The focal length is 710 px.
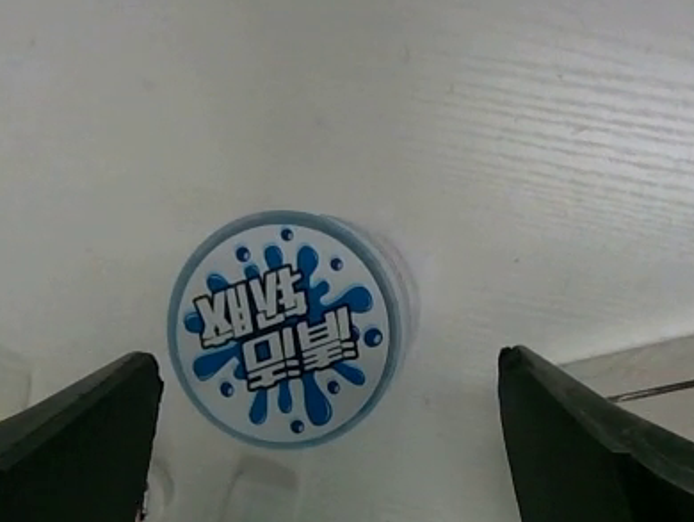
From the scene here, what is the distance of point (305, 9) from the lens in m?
0.259

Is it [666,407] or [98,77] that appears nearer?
[666,407]

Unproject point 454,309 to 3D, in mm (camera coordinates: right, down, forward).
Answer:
(38, 17, 250)

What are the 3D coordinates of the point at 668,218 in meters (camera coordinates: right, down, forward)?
(0.110, -0.015, 0.240)

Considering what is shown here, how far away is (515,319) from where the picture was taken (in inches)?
9.74

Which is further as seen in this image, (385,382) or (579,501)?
(385,382)

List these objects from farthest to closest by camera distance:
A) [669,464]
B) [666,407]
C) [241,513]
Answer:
[241,513], [666,407], [669,464]

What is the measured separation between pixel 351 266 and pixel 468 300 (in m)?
0.077

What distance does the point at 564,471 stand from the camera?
102 mm

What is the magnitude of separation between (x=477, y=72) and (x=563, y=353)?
10.4 centimetres

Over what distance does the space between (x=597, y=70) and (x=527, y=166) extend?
4.1 centimetres

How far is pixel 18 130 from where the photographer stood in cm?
27.6

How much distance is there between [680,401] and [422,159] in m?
0.122

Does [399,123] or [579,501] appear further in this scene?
[399,123]

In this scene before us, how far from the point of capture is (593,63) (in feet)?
0.799

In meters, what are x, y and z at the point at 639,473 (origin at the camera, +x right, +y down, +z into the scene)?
(0.034, 0.025, 0.081)

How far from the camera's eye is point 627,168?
242mm

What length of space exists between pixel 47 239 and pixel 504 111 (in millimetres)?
180

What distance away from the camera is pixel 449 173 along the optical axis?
251mm

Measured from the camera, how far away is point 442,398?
251 mm

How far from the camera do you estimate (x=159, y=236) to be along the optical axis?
0.876 feet

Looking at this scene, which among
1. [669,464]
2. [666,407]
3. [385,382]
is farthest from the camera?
[666,407]

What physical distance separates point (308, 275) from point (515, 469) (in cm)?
7.7
